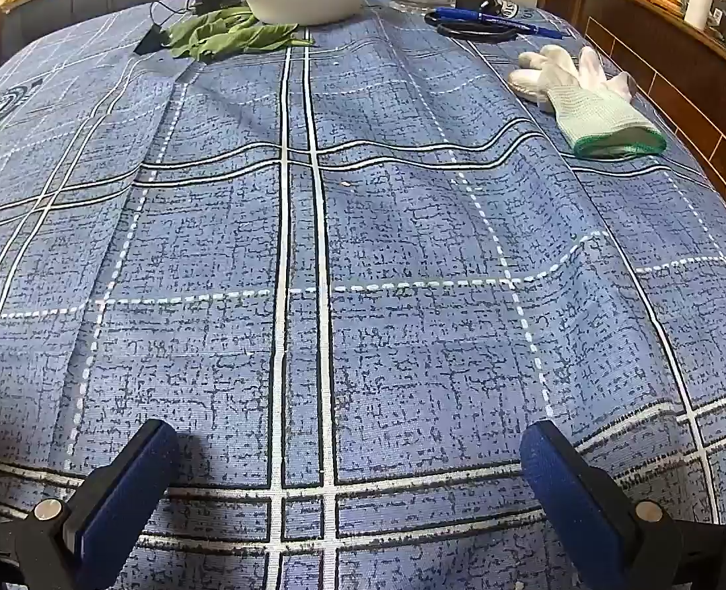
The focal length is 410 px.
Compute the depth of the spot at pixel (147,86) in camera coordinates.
25.0 cm
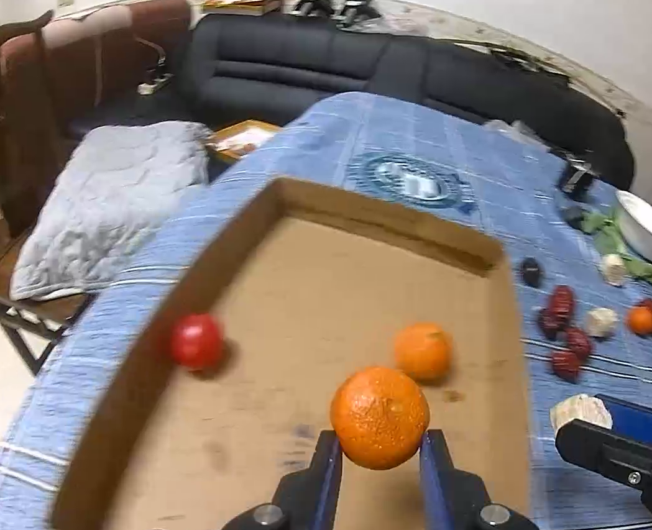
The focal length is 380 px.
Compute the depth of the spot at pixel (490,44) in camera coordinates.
121.8 cm
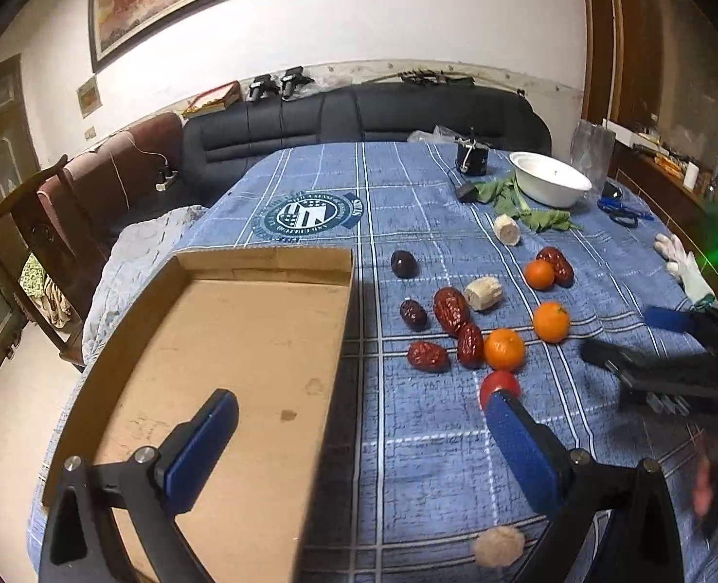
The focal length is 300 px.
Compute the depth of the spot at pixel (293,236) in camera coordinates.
35.3 cm
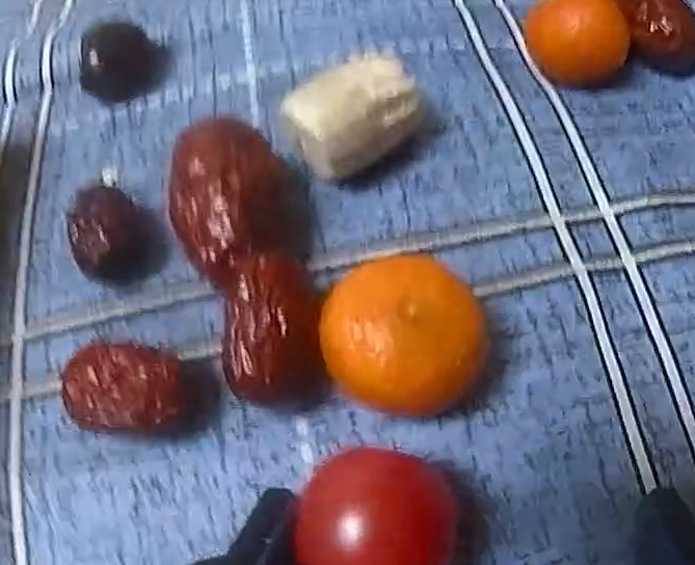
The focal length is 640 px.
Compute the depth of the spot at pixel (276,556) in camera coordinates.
9.8 cm
